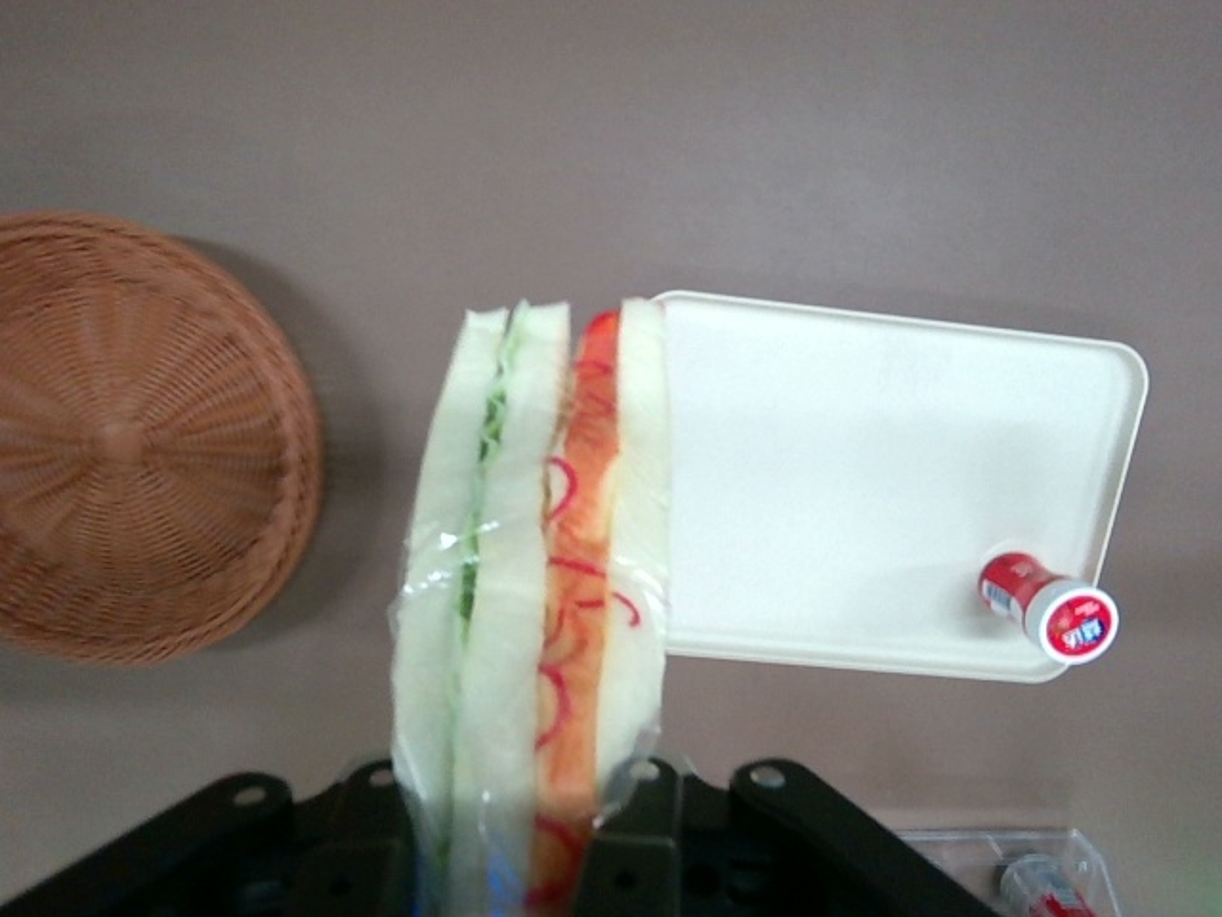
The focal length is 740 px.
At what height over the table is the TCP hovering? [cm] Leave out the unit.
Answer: 37.9
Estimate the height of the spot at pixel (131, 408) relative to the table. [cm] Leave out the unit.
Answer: 1.6
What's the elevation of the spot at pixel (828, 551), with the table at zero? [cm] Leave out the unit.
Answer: 0.0
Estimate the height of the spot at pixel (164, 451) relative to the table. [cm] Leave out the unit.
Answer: 1.5
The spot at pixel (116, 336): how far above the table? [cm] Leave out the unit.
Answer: 1.5
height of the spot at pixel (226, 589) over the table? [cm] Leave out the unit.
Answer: 3.4
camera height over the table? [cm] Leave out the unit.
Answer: 52.9
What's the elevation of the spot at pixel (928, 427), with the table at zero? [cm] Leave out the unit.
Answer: 0.0
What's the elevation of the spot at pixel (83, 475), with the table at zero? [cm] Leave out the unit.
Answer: 1.7
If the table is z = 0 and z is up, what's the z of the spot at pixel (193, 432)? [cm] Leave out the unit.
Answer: 1.5
